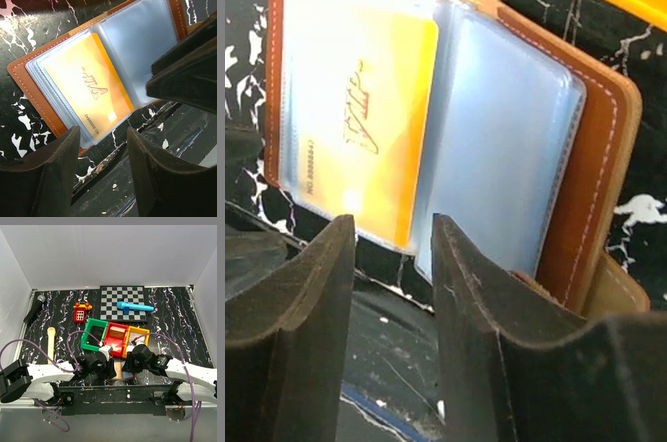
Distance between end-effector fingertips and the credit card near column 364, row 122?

1.8 inches.

